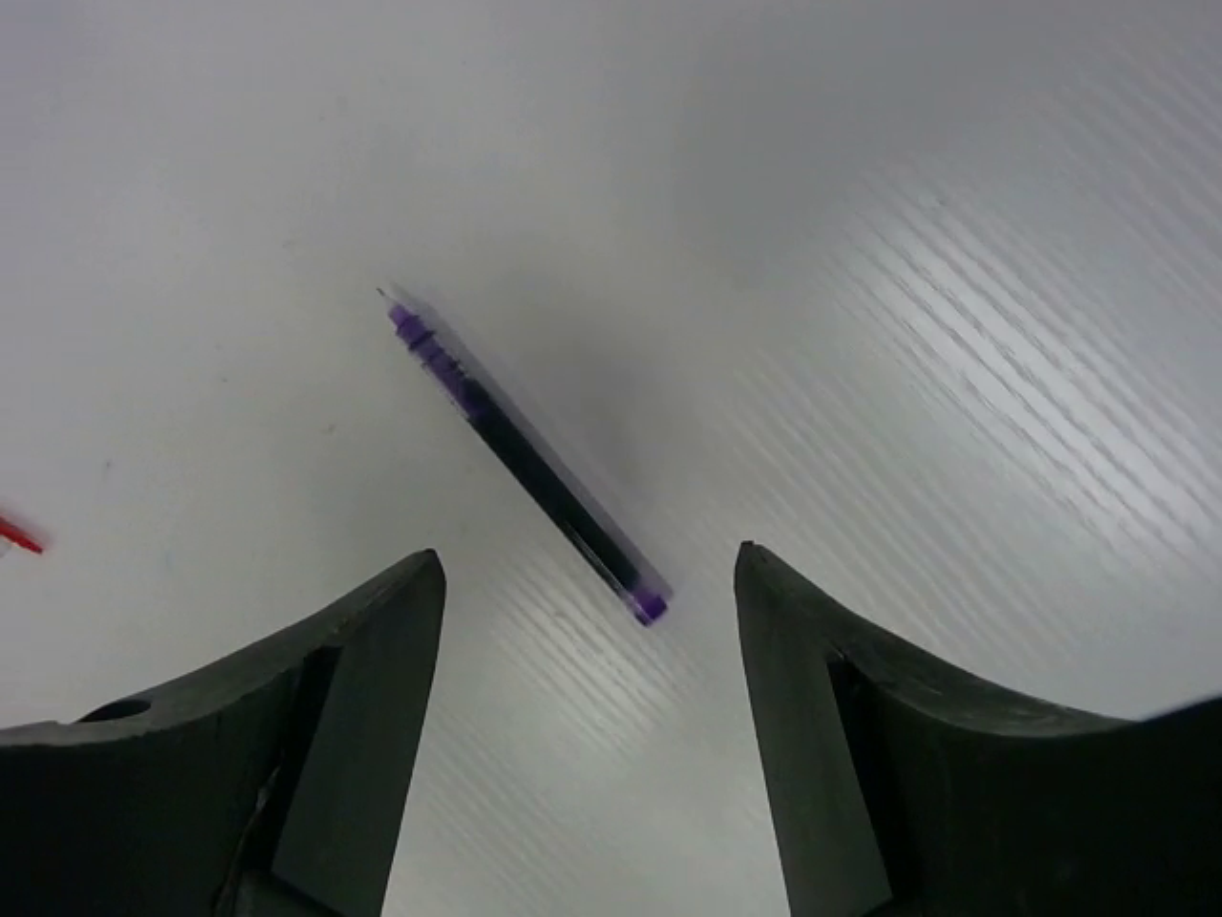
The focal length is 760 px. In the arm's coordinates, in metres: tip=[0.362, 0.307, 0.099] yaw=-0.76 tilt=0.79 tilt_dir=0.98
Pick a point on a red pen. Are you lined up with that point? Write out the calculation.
Red pen: at (10, 533)
Spot straight below the gripper: (640, 506)
Gap right in the picture: about -0.220 m
Gap up in the picture: about -0.013 m
Picture right, in the arm's axes = (cos(yaw), sin(yaw)) = (cos(-0.76), sin(-0.76)) = (0.725, -0.689)
Picture up, in the arm's axes = (-sin(yaw), cos(yaw)) = (0.689, 0.725)
Move = gap right * picture right + gap up * picture up = -0.220 * (0.725, -0.689) + (-0.013) * (0.689, 0.725) = (-0.168, 0.142) m
New position = tip + move = (0.362, 0.307) + (-0.168, 0.142) = (0.194, 0.449) m
Length of the move = sqrt((-0.168)^2 + 0.142^2) = 0.220 m
Lined up (within 0.02 m)? 0.220 >= 0.02, so no
